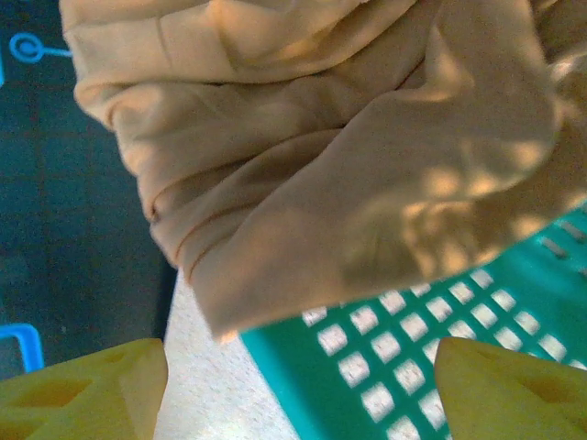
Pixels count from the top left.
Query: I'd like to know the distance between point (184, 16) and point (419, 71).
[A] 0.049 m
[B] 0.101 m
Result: [B] 0.101 m
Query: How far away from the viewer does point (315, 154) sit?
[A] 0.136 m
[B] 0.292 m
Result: [A] 0.136 m
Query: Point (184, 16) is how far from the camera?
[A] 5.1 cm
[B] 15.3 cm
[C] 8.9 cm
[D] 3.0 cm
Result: [B] 15.3 cm
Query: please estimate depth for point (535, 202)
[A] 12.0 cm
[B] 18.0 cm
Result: [A] 12.0 cm
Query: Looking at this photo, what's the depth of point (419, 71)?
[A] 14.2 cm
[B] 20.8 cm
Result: [A] 14.2 cm
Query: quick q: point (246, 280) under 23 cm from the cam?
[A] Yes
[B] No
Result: [A] Yes
